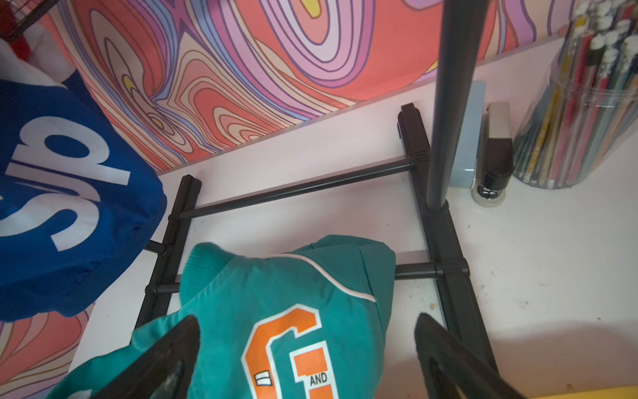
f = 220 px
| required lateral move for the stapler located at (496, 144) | Right |
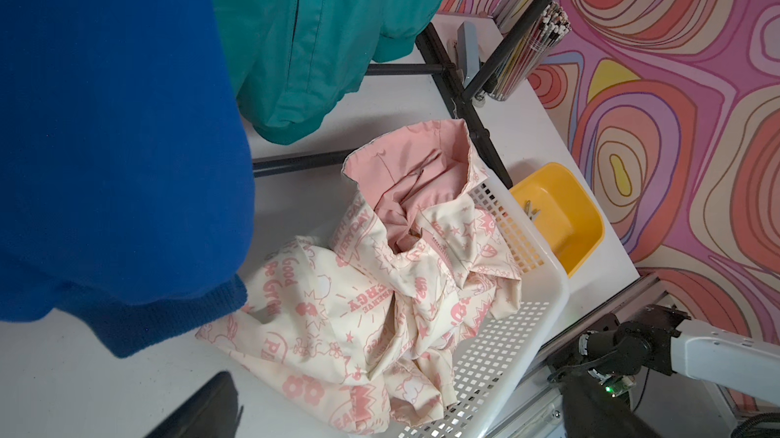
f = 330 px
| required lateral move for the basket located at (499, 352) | Right |
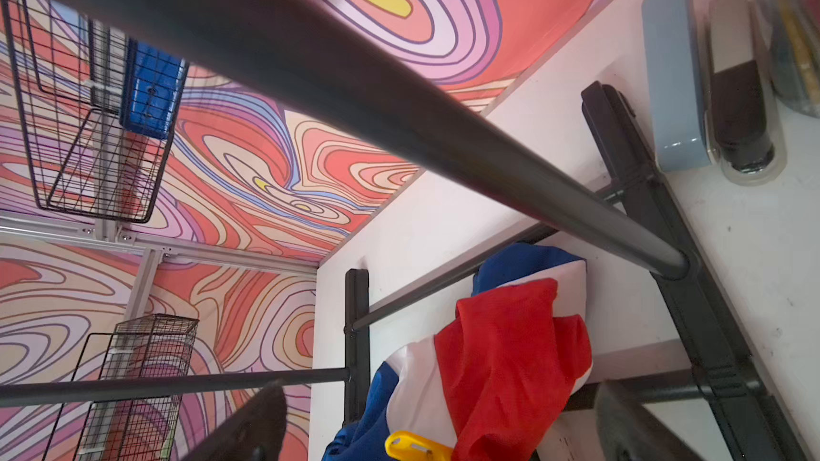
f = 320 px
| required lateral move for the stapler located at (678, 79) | Right |
